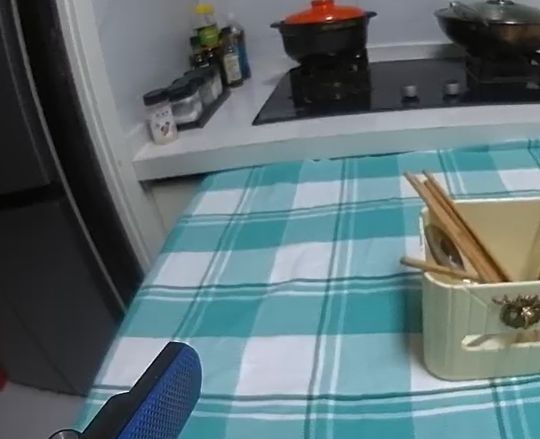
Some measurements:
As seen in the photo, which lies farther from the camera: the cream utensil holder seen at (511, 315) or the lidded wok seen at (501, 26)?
The lidded wok is more distant.

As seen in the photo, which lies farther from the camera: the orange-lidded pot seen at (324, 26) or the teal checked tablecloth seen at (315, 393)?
The orange-lidded pot is more distant.

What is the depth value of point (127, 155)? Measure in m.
Close to 0.862 meters.

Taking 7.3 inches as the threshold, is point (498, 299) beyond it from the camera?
Yes.

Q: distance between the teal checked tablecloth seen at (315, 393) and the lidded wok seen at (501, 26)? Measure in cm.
Straight line: 78.8 centimeters.

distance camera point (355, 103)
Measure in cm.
About 88.4 centimeters.

